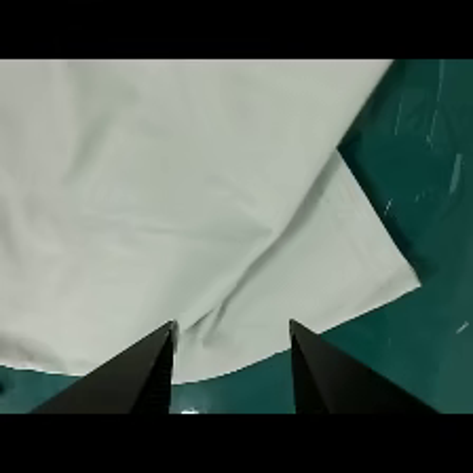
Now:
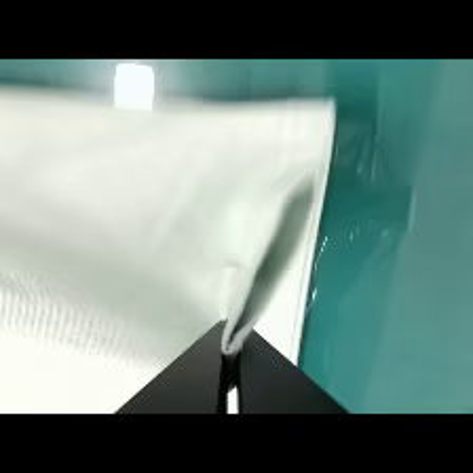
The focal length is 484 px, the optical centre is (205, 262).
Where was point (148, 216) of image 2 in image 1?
out of view
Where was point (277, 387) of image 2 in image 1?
on the gripper
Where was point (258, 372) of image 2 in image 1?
on the gripper
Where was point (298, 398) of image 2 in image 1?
on the gripper
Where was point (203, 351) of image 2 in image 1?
on the gripper
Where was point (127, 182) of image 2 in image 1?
out of view
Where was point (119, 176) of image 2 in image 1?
out of view
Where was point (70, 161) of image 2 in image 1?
out of view
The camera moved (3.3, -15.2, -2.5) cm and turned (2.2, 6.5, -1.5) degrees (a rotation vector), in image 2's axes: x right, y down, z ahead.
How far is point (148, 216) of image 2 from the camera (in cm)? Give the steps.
Same point in image 1: out of view, so can't triangulate
Estimated depth: about 27.5 cm
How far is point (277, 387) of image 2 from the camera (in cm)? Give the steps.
Same point in image 1: it moves with the camera, so can't triangulate
Estimated depth: about 11.8 cm
